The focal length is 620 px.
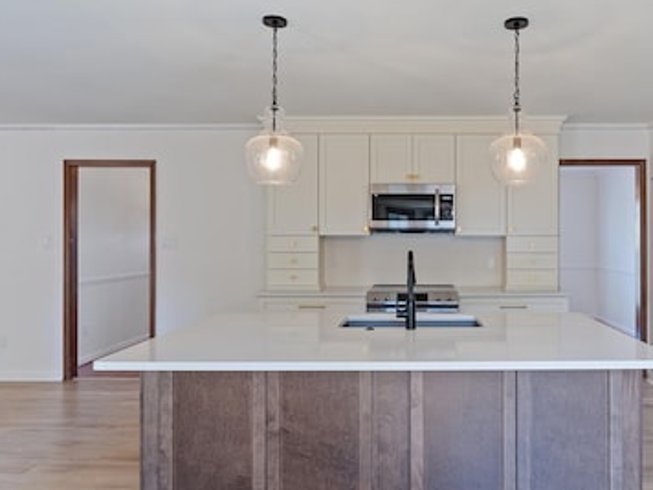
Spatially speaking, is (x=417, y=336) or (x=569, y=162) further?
(x=569, y=162)

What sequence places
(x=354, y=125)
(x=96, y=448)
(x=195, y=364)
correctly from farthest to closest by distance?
(x=354, y=125), (x=96, y=448), (x=195, y=364)

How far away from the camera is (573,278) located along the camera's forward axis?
8.09m

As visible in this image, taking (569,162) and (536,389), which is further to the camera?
(569,162)

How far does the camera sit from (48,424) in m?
4.56

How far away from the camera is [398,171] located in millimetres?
5123

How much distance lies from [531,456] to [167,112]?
13.0 feet

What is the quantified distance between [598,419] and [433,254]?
3.22m

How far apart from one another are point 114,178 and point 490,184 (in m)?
4.24

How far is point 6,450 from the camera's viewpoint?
405 centimetres

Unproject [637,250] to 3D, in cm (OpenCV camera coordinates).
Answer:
(279, 5, 526)

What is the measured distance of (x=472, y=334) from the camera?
9.38ft

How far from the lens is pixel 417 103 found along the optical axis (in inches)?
181

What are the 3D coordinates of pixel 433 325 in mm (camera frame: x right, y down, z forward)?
(599, 445, 3391)

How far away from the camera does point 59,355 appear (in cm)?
596

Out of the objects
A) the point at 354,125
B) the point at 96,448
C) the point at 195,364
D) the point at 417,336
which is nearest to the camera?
the point at 195,364

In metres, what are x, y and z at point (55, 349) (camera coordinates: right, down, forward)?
(-2.35, 0.92, 5.97)

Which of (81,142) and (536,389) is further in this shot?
(81,142)

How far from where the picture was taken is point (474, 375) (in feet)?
8.00

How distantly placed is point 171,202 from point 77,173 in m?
1.00

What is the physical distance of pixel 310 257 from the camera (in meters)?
5.27

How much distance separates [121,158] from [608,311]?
235 inches

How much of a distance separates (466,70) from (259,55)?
121 centimetres
